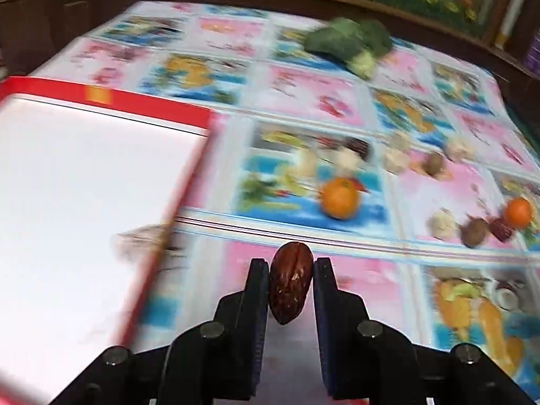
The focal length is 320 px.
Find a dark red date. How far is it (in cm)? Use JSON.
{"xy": [289, 286], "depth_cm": 11.5}
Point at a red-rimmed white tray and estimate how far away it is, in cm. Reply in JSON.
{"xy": [27, 207], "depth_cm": 17.9}
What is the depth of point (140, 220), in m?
0.20
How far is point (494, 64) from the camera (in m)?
1.20
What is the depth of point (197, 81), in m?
0.36
